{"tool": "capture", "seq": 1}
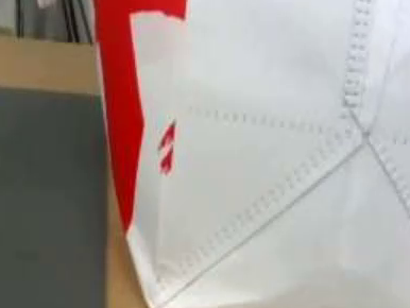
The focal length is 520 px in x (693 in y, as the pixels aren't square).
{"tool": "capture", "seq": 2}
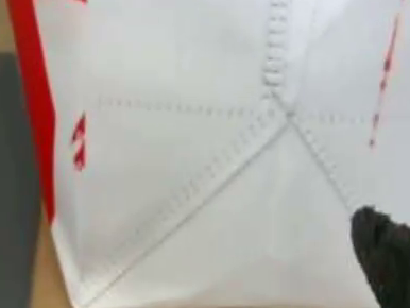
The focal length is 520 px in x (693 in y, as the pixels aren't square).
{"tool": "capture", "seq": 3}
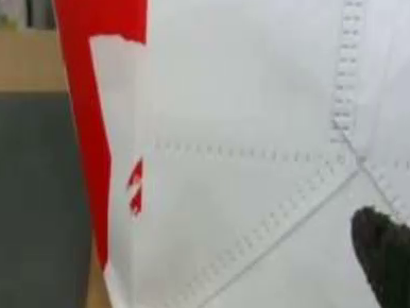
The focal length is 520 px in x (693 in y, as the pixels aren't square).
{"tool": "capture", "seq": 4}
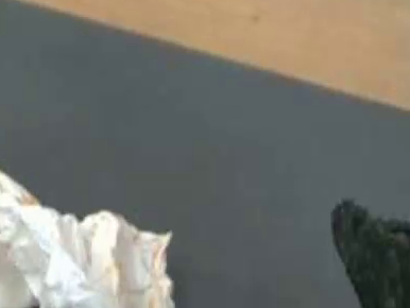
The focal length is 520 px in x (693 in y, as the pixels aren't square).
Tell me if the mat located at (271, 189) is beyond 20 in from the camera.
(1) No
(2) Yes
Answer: 1
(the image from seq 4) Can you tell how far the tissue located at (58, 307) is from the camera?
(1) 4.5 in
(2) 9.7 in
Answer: 1
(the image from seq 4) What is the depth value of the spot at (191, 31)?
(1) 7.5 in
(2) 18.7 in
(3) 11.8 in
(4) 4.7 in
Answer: 3
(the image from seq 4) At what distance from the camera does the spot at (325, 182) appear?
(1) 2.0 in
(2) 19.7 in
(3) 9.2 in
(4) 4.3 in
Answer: 3
